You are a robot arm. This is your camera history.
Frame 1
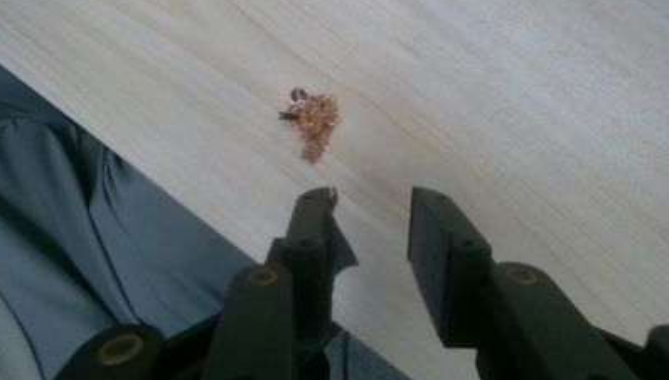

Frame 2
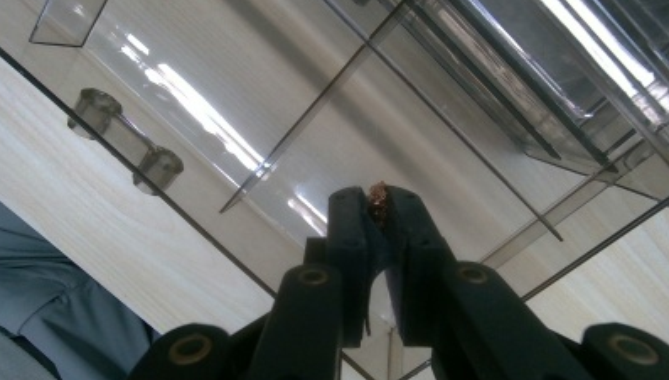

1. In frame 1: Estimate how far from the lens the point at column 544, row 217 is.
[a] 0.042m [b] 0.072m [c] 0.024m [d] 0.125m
d
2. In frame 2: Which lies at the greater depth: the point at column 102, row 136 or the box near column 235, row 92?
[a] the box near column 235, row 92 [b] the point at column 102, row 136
a
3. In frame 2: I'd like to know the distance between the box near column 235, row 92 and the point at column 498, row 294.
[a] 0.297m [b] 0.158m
b
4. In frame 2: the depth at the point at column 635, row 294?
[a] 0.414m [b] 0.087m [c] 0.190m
c
